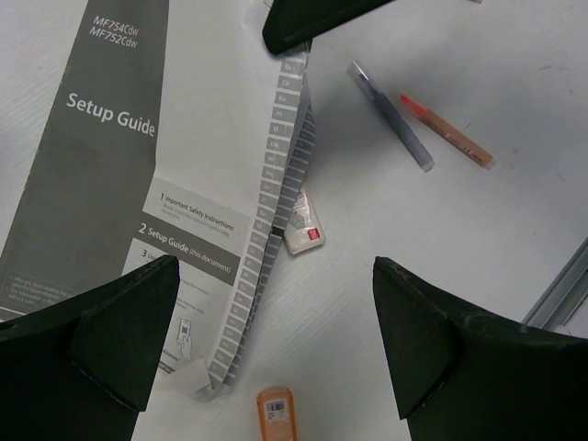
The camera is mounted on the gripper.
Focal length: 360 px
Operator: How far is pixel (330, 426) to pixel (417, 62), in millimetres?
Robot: 336 millimetres.
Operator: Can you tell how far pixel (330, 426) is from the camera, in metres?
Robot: 0.279 metres.
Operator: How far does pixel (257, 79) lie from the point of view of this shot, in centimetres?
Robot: 18.6 centimetres.
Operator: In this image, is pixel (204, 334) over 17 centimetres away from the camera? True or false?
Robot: True.
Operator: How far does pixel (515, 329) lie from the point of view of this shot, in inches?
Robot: 2.9 inches.
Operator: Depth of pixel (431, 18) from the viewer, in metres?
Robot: 0.359 metres.
